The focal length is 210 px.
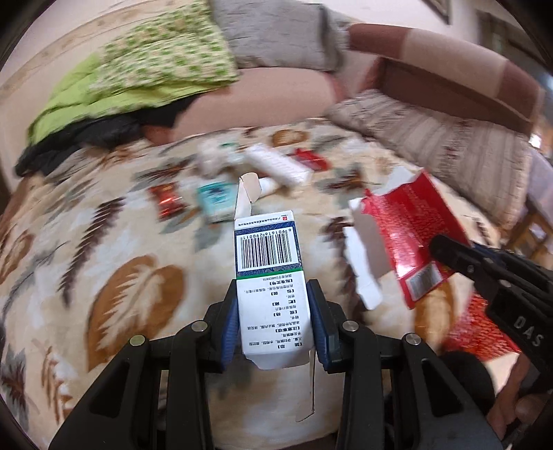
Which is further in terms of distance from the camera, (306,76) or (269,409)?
(306,76)

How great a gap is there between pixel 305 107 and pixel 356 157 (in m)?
0.35

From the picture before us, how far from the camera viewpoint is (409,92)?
24.17 inches

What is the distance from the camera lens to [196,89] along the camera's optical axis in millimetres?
492

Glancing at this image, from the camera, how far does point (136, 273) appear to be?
0.693 ft

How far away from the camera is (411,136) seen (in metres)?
0.52

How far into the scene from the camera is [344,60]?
2.242ft

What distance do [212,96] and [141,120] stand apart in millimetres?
226

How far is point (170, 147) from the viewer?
0.48 metres

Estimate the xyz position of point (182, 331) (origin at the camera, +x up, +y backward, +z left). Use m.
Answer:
(-0.041, -0.073, 0.037)

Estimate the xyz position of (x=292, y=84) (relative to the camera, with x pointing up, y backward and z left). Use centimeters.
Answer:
(52.6, -63.6, -6.4)

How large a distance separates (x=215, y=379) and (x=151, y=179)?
0.37m

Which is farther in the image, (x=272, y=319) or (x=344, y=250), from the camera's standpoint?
(x=344, y=250)

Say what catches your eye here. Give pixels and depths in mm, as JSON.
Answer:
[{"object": "white-blue box", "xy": [268, 256], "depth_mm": 108}]

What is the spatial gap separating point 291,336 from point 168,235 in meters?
0.24

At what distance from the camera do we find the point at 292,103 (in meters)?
0.65

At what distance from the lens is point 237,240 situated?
0.376 ft

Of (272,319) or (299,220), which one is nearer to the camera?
(272,319)
